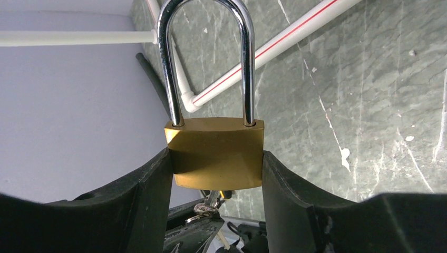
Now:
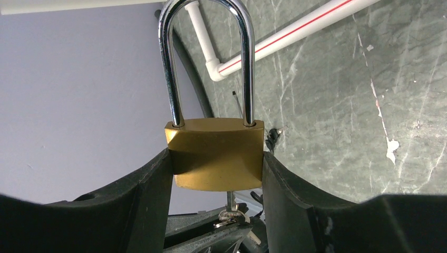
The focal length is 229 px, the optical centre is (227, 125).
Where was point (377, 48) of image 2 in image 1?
[319, 69]
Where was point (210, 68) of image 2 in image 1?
[185, 100]
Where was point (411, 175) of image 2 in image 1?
[364, 179]
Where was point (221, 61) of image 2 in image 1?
[195, 94]
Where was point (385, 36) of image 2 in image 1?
[323, 59]
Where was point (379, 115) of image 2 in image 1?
[330, 127]
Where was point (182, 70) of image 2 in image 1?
[160, 106]
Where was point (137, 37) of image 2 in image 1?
[118, 75]
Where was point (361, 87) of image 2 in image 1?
[312, 104]
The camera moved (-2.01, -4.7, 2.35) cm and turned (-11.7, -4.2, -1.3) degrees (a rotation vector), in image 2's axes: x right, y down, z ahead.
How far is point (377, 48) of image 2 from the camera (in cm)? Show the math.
Same point in image 1: (319, 69)
Lens distortion: small
With the camera's turn undone = (319, 69) rotated by (11.7, 4.2, 1.3) degrees = (349, 16)
Parallax in y = 16 - 48 = -32 px
Pixels from centre = 16 - 125 = -109 px
Depth = (focal length · move down - pixels from centre · move ahead) / parallax = (229 · (-4.7) - (-109) · 2.35) / (-32) = (-1076.3 - (-256.15)) / (-32) = -820.15 / (-32) = 25.6 cm
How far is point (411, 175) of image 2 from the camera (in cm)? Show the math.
Same point in image 1: (364, 179)
Lens distortion: small
With the camera's turn undone = (364, 179) rotated by (11.7, 4.2, 1.3) degrees = (383, 136)
Parallax in y = 136 - 175 = -39 px
Pixels from centre = 136 - 125 = 11 px
Depth = (focal length · move down - pixels from centre · move ahead) / parallax = (229 · (-4.7) - 11 · 2.35) / (-39) = (-1076.3 - 25.85) / (-39) = -1102.15 / (-39) = 28.3 cm
